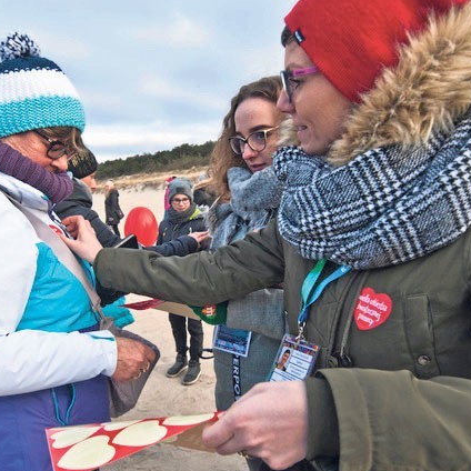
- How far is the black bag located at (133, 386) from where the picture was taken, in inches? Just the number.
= 46.7
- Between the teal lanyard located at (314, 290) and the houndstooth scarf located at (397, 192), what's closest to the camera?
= houndstooth scarf
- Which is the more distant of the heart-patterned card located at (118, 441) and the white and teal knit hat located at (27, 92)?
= white and teal knit hat
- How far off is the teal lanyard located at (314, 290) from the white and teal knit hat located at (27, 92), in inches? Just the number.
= 30.5
